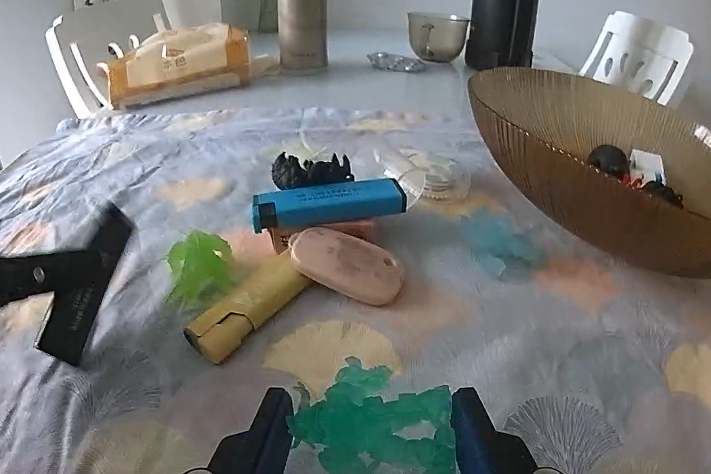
Sweeping sideways from the photo's centre, which direction gets you to the edge without ever passing the tissue pack, left or right?
Answer:
right
A speaker who always confuses left and right asks for 'the left one' of the beige flask and the tissue pack in this picture. Which do they actually want, the tissue pack or the beige flask?
Answer:
the beige flask
Which statement about distance from the camera is false: the beige flask is nearer or the yellow tube is nearer?
Answer:
the beige flask is nearer
If this photo were mirrored side-to-side, on which side of centre would the yellow tube be: left or right?
Answer:
right
Which direction, left or right, would a camera pan that heads toward the yellow tube?
Answer:
left
Which of the yellow tube or the tissue pack leaves more empty space between itself and the top of the image?
Answer:
the yellow tube
